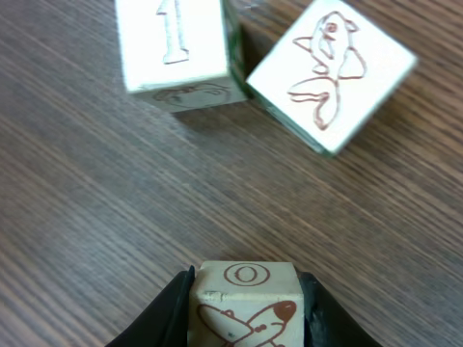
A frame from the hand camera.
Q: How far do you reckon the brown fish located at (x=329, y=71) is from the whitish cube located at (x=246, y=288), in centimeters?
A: I'd say 5.9 centimeters.
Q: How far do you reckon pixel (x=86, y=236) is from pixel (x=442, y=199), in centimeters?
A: I'd say 12.9 centimeters.
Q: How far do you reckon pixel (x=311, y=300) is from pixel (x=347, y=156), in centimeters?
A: I'd say 5.0 centimeters.
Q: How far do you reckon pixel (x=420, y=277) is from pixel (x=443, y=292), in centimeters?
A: I'd say 0.8 centimeters.
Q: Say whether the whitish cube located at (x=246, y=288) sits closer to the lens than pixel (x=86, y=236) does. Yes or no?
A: Yes.
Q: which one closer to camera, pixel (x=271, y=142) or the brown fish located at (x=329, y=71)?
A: The nearer one is the brown fish located at (x=329, y=71).
